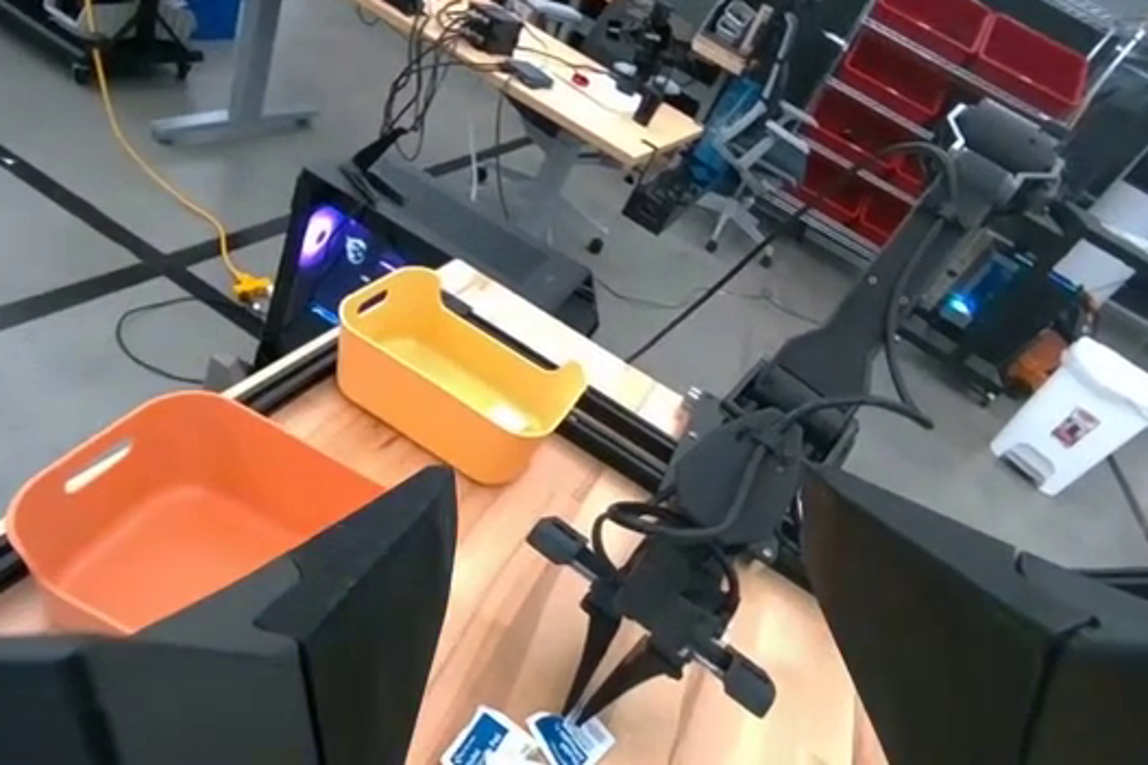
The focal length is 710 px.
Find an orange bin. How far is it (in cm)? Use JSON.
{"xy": [194, 491], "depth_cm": 46.7}
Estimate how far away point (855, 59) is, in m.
3.714
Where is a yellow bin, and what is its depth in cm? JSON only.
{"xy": [417, 373], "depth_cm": 54.8}
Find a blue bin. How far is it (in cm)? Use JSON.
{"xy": [212, 31], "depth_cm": 306.1}
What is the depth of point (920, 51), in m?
3.622
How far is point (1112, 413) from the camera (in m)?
2.909
